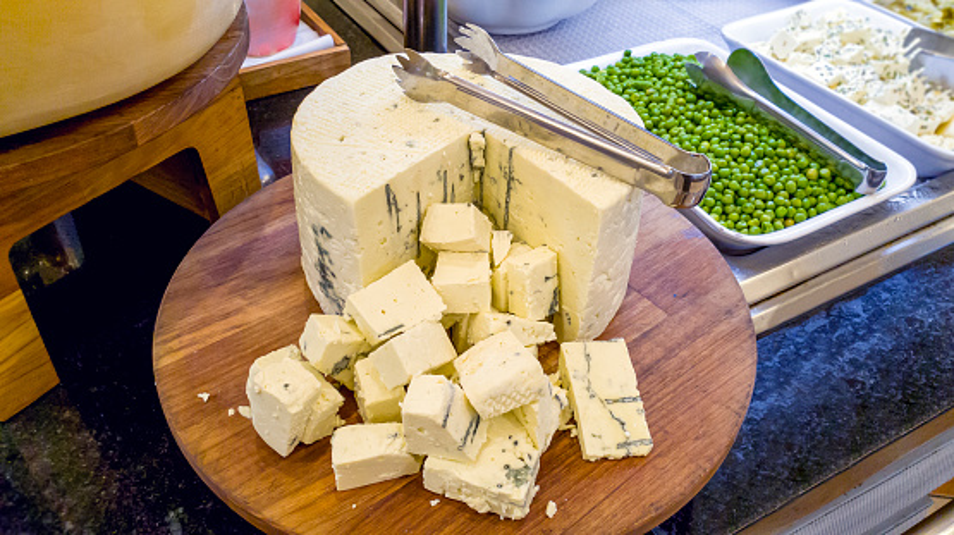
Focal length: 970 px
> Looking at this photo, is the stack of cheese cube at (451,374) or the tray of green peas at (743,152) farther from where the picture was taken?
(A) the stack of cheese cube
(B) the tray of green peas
B
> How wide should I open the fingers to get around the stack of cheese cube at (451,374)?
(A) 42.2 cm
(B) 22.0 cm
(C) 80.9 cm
B
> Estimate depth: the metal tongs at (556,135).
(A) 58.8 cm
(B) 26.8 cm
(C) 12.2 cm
A
